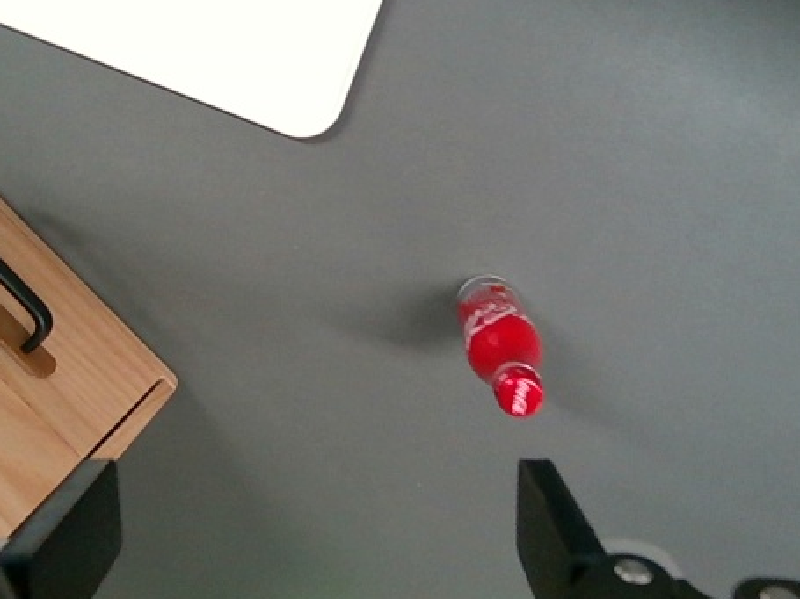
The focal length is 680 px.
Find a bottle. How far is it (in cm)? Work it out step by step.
Pixel: (503, 341)
Edge pixels: (466, 354), (538, 338)
Size in the image = sqrt((538 - 466)**2 + (354 - 338)**2) = 74 px
Physical size ~ 5.1 cm
Depth = focal length * physical size / size in the image = 680 * 5.1 / 74 = 46.9 cm
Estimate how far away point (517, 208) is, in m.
0.57
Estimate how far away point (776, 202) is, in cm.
55.3
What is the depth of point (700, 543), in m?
0.62
